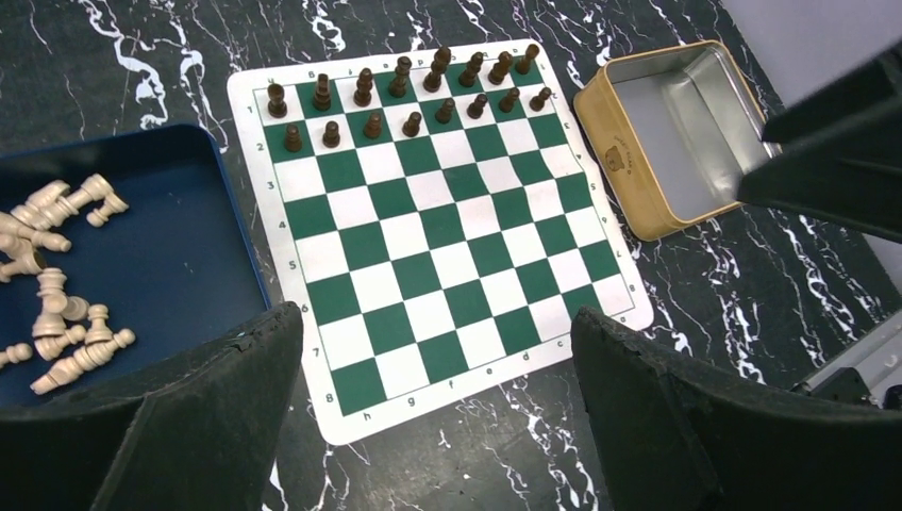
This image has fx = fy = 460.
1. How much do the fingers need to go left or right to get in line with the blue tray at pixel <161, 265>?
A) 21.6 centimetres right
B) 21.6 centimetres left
B
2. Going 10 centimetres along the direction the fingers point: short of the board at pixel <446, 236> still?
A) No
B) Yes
B
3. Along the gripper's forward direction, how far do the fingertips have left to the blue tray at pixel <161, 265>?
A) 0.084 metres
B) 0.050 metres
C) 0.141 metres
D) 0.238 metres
C
